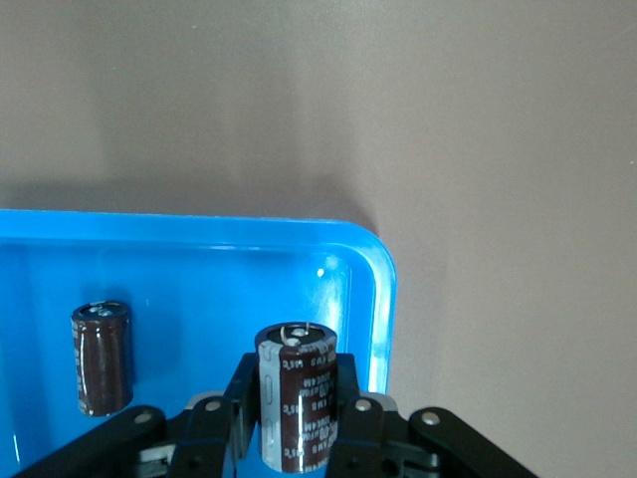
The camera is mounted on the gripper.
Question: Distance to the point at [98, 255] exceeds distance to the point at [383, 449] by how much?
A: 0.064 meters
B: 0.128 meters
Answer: B

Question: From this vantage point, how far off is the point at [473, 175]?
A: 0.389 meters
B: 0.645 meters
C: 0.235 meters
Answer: C

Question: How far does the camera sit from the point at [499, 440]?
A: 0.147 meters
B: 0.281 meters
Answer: B

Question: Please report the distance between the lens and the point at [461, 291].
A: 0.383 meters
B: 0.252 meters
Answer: B

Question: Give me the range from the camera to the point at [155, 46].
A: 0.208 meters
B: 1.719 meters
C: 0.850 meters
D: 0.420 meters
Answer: A

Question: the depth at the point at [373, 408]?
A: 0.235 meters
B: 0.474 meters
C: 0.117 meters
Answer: C

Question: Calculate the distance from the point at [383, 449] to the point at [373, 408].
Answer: 0.017 meters

